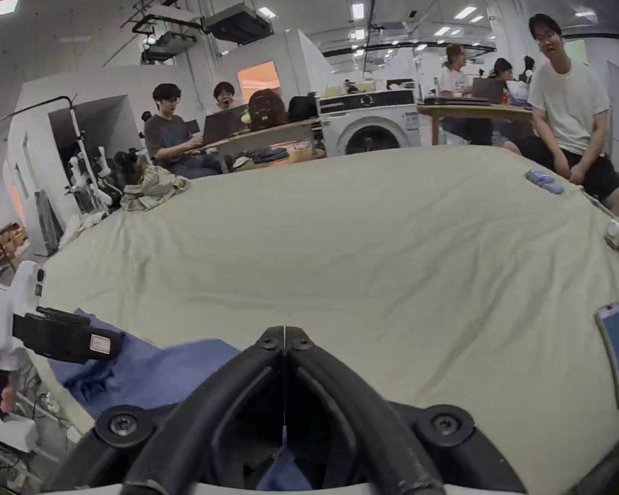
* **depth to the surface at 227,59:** 4.63 meters
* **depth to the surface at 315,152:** 1.52 meters
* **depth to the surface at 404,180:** 0.60 meters
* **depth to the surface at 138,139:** 3.64 meters
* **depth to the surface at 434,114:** 1.09 meters
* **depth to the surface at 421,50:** 4.92 meters
